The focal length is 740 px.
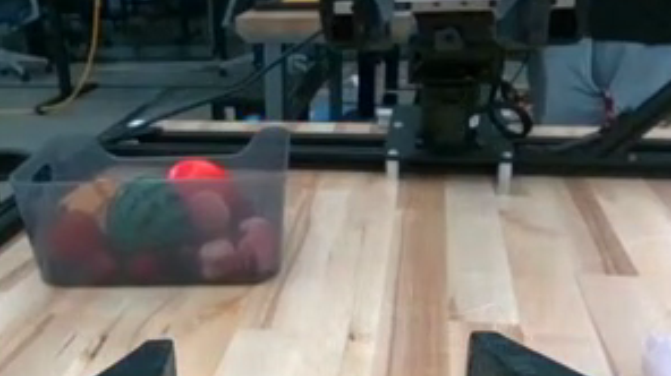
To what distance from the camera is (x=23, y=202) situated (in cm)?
49.1

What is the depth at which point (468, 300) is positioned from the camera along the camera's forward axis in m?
0.503

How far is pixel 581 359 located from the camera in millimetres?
434

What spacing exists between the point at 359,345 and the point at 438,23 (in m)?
0.269

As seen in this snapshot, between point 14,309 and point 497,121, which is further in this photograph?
point 497,121

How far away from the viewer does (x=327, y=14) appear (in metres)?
0.581

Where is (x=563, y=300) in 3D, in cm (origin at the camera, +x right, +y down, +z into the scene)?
(15.0, 7.6, 50.5)

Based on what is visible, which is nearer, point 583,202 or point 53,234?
point 53,234

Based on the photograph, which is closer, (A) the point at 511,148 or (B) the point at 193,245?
(B) the point at 193,245

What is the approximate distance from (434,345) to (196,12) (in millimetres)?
4036

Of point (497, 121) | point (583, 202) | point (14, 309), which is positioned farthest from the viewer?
point (497, 121)

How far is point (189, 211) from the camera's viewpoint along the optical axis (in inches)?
19.53

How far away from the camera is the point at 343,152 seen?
0.777 meters

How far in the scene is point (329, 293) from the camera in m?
0.508

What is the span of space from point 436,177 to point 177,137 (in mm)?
286

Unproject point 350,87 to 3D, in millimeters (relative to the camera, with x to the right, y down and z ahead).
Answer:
(52, -429, 3221)

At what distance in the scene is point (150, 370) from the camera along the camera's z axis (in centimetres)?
8.8

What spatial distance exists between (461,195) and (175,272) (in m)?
0.296

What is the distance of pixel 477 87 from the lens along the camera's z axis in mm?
731

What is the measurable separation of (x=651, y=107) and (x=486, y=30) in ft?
0.744

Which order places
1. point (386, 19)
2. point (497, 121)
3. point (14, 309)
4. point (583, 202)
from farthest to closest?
1. point (497, 121)
2. point (583, 202)
3. point (386, 19)
4. point (14, 309)

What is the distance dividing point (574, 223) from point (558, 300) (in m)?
0.145

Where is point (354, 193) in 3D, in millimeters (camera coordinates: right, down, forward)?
(16, 6, 702)
